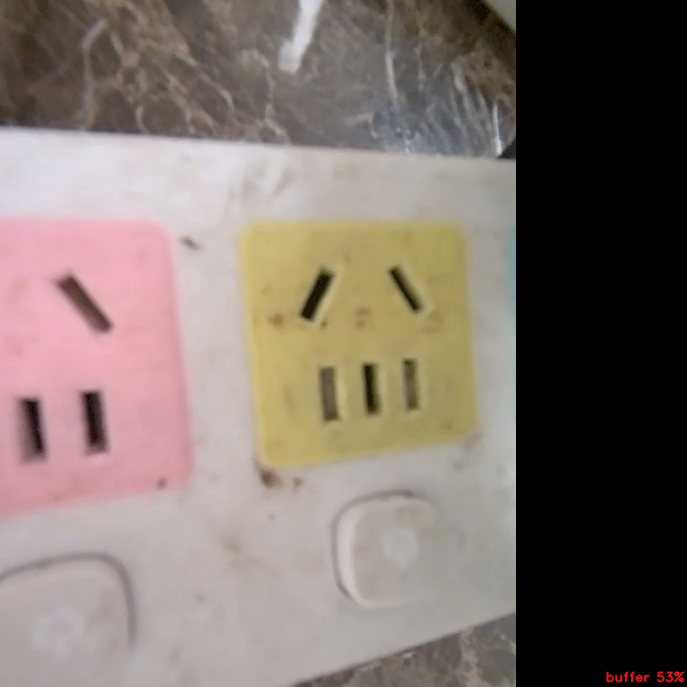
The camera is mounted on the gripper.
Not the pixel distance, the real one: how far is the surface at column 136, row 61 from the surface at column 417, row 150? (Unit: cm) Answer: 5.9 centimetres
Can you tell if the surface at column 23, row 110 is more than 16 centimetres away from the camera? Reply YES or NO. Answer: NO
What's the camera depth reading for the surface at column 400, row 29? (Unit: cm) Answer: 9.5 centimetres
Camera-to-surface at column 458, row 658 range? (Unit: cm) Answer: 9.2 centimetres
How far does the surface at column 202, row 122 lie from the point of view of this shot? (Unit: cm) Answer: 8.2 centimetres
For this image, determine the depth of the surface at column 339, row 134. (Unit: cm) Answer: 9.0 centimetres
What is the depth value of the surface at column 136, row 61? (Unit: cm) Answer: 8.0 centimetres
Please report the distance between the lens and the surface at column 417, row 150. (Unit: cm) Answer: 9.5 centimetres
